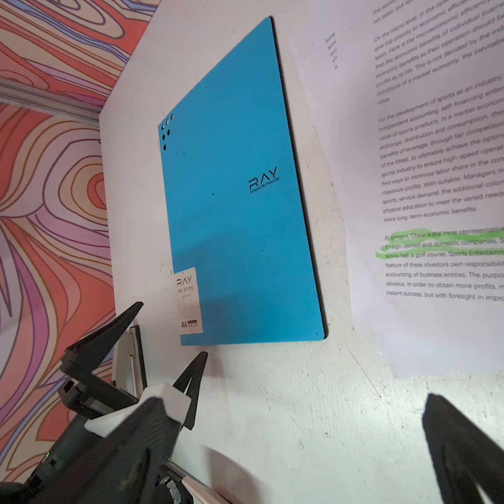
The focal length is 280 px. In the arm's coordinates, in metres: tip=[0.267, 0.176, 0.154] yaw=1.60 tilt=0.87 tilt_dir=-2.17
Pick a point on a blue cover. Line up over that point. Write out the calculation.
Blue cover: at (234, 207)
Going straight down, the gripper lands at: (426, 328)
Gap right in the image ≈ -0.212 m
Gap up in the image ≈ 0.099 m
Image right, in the arm's axes = (cos(yaw), sin(yaw)) = (cos(1.60), sin(1.60)) = (-0.029, 1.000)
Image up, in the arm's axes = (-sin(yaw), cos(yaw)) = (-1.000, -0.029)
Move = gap right × image right + gap up × image up = -0.212 × (-0.029, 1.000) + 0.099 × (-1.000, -0.029) = (-0.093, -0.215) m
New position = tip + move = (0.267, 0.176) + (-0.093, -0.215) = (0.174, -0.039) m
Length of the move = √((-0.093)² + (-0.215)²) = 0.234 m
Lined up already (within 0.02 m)? 0.234 ≥ 0.02, so no
